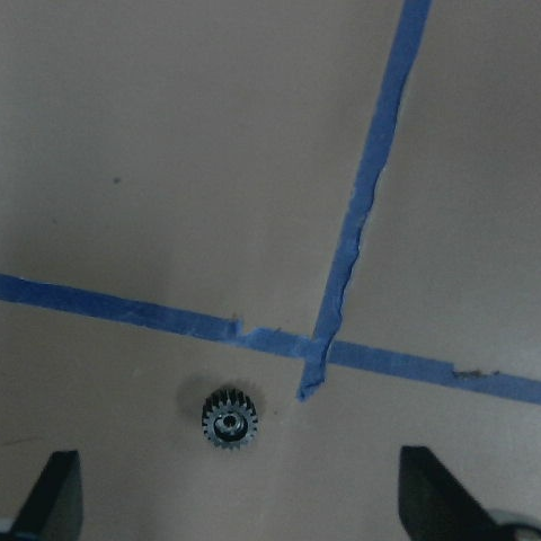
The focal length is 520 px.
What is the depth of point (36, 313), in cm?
20.3
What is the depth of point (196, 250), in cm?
20.1
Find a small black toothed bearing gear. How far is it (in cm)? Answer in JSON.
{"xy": [229, 410], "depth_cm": 20.2}
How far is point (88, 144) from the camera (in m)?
0.194
